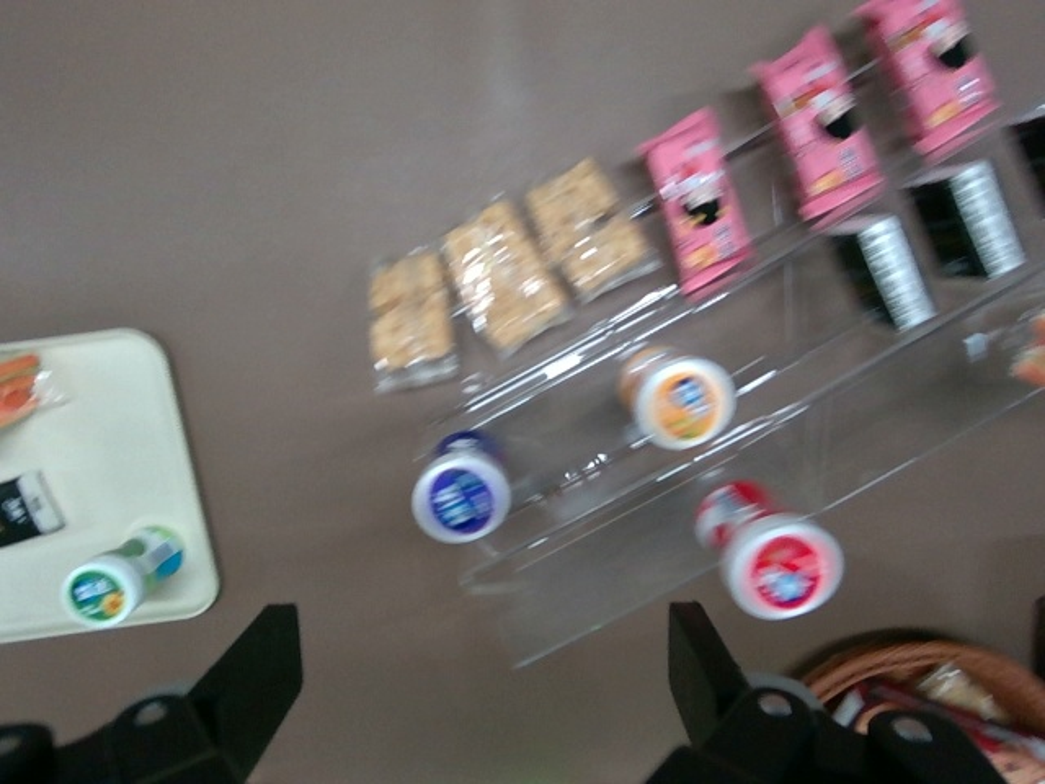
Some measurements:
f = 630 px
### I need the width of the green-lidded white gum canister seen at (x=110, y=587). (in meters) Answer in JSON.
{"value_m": 0.048}

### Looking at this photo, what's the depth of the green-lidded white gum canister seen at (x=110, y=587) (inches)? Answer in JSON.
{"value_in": 19.4}

